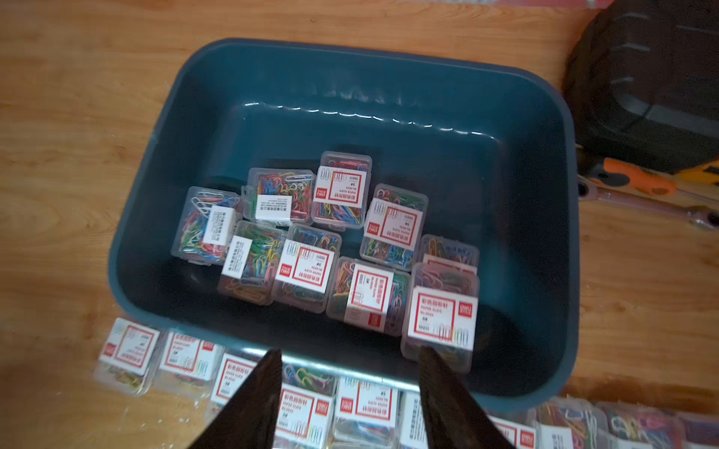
left shift needed to align gripper with the paper clips located at (303, 268)?
Yes.
How far is the storage box located at (350, 89) beyond where the jaws currently end, along the gripper axis? No need to be exact. Write numbers in words.
Twenty-three centimetres.
What's the along-axis gap between the gripper tips and the paper clips located at (303, 268)? No need to be exact. Write numbers in words.
Twelve centimetres.
